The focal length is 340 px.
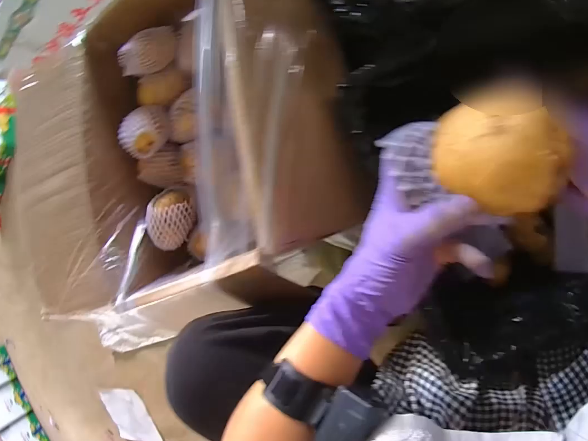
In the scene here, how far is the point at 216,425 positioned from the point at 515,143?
12.74 inches

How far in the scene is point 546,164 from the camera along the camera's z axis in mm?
151

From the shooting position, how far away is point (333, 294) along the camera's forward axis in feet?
0.789

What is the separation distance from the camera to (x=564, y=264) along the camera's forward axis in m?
0.348

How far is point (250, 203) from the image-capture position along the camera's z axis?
0.321m

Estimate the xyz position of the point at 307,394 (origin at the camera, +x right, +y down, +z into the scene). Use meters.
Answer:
(0.005, 0.124, 0.223)

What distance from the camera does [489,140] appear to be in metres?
0.163

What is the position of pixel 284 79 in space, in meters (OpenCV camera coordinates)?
(-0.015, -0.144, 0.330)

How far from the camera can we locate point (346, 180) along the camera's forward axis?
355mm

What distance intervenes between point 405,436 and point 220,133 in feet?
0.994

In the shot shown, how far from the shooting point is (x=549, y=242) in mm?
378

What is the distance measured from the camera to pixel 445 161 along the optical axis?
0.639 ft

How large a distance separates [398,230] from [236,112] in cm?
20.1

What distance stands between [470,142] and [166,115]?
437 millimetres

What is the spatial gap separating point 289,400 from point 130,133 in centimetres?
41.3

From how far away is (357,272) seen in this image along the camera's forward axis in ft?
0.756

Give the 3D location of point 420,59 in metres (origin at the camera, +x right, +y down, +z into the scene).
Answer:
(0.123, -0.173, 0.314)

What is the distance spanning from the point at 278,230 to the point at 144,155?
0.918 ft
